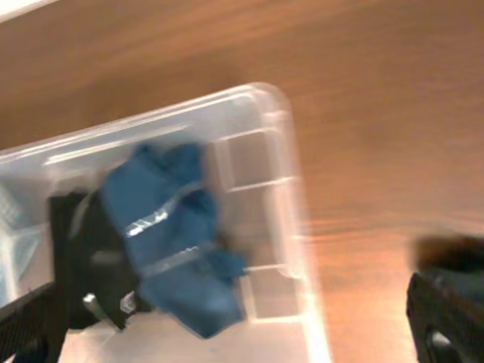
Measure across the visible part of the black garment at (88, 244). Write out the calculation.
True size ≈ 17.9 cm
Edge pixels: (74, 193), (110, 320)
Apparent size = sqrt((110 - 74)^2 + (320 - 193)^2) = 132 px
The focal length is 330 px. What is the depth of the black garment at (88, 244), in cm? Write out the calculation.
Depth = focal length * true size / apparent size = 330 * 17.9 / 132 = 44.7 cm
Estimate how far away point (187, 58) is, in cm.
45.7
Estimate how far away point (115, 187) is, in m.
0.394
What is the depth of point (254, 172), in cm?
42.5
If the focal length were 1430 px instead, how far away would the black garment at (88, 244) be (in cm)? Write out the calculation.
Depth = focal length * true size / apparent size = 1430 * 17.9 / 132 = 193.9 cm
